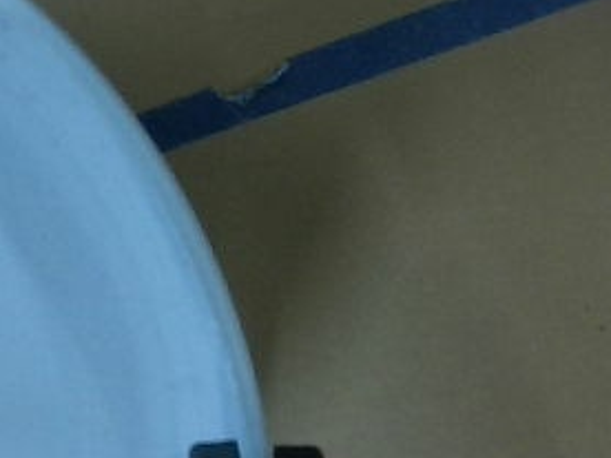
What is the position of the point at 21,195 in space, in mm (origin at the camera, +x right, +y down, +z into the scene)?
(-46, -5, 163)

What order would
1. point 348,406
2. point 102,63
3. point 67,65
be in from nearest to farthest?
1. point 67,65
2. point 102,63
3. point 348,406

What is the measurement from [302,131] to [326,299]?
3.8cm

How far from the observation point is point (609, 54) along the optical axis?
214 millimetres

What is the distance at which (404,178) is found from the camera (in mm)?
221

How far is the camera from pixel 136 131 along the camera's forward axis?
0.552 feet

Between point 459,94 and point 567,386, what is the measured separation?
0.07 metres

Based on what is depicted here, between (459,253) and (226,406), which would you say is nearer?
(226,406)

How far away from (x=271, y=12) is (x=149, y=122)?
0.04 metres

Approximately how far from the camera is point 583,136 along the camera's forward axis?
218 mm

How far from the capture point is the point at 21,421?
0.578 ft

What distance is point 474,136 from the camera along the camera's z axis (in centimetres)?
21.9

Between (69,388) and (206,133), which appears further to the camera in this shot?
(206,133)

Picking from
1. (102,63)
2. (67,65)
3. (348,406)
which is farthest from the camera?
(348,406)

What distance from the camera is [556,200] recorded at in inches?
8.76

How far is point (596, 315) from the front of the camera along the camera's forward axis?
0.23 meters

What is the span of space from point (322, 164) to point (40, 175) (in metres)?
0.07

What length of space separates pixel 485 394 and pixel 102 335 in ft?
0.33

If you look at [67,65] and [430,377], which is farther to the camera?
[430,377]

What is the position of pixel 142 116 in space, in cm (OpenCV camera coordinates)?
(-3.5, -2.4, 21.7)

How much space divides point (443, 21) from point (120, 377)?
0.10 m

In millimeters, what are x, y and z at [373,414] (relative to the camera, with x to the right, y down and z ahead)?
(15, 41, 236)

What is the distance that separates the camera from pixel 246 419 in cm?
15.7
